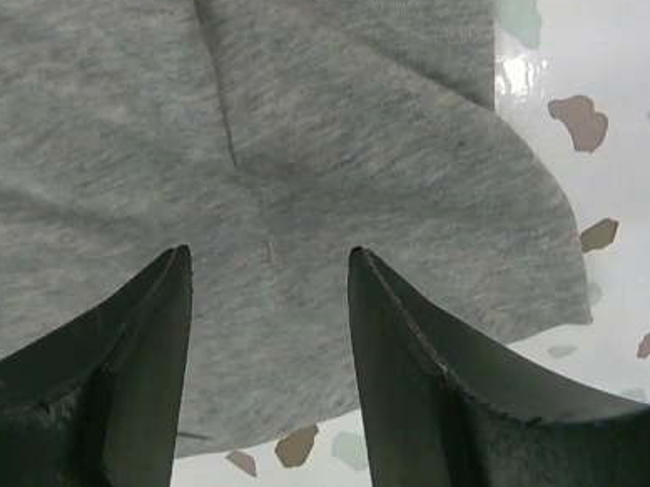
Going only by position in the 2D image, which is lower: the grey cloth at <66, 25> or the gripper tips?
the gripper tips
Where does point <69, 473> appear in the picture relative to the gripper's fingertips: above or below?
below
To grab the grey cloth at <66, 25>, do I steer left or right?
left
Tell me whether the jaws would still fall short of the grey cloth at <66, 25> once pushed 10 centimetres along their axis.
no
